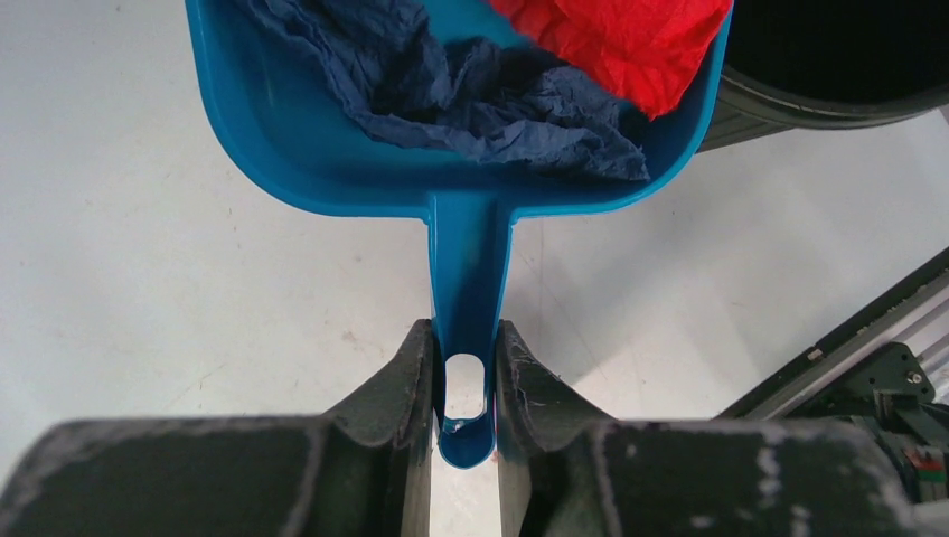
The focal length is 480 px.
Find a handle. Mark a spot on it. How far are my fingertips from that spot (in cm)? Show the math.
Where the fingertips would meet: pixel (471, 327), depth ~ 14.9 cm
Handle: pixel (469, 224), depth ~ 11.7 cm
Forward = object depth - fingertip depth = 11.7 - 14.9 = -3.2 cm
Right of the fingertips ~ 0.0 cm
Down from the fingertips ~ -2.9 cm
Straight-line distance = sqrt(forward**2 + right**2 + down**2) = sqrt((-3.2)**2 + 0.0**2 + (-2.9)**2) = 4.3 cm
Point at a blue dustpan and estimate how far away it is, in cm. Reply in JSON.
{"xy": [301, 150], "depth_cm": 12.0}
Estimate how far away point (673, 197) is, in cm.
45.5
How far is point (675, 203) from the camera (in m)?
0.46
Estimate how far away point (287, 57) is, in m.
0.12
